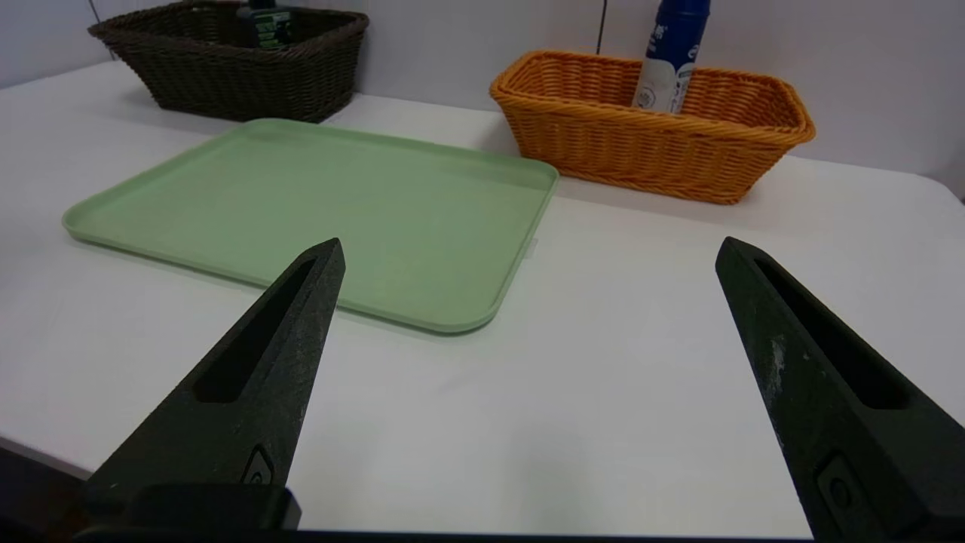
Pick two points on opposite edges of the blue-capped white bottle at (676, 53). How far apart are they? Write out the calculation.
Physical size ≈ 4.7 cm
Opposite edges: (647, 46), (695, 59)
Size in pixels = √((695 - 647)² + (59 - 46)²) = 50 px
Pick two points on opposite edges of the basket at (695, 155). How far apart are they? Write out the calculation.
Physical size ≈ 25.5 cm
Opposite edges: (504, 112), (795, 144)
Size in pixels = √((795 - 504)² + (144 - 112)²) = 293 px
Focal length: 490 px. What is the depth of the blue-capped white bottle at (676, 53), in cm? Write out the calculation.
Depth = focal length × physical size / size in pixels = 490 × 4.7 / 50 = 46.1 cm
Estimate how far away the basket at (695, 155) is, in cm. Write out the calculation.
Depth = focal length × physical size / size in pixels = 490 × 25.5 / 293 = 42.6 cm
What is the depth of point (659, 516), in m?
0.232
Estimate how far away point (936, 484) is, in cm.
6.1
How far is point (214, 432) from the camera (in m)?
0.067
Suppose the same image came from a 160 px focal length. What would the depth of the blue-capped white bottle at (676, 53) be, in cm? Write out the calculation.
Depth = focal length × physical size / size in pixels = 160 × 4.7 / 50 = 15.0 cm
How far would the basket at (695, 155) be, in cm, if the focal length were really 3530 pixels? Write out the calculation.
Depth = focal length × physical size / size in pixels = 3530 × 25.5 / 293 = 307.2 cm
